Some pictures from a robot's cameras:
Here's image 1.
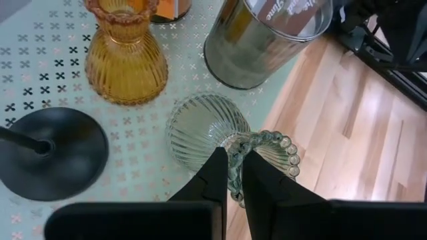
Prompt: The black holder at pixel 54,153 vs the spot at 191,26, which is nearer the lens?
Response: black holder at pixel 54,153

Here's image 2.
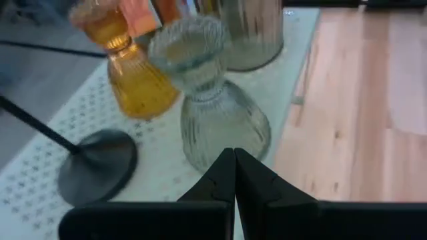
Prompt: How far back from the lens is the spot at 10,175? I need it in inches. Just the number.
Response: 7.7

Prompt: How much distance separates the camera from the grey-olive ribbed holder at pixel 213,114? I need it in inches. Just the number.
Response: 5.7

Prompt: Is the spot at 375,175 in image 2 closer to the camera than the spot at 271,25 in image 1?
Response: no

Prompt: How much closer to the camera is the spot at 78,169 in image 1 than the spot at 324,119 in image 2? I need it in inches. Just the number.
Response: 6.8

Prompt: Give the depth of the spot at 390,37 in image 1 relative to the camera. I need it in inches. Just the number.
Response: 10.2

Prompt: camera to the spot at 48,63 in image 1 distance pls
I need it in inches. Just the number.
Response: 6.9

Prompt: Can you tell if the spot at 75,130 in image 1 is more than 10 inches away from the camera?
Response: no

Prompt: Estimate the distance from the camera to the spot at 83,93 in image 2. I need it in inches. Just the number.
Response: 9.6

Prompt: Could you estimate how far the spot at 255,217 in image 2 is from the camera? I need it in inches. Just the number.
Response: 2.7

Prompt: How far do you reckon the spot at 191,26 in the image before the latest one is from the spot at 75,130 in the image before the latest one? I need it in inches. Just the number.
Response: 5.9

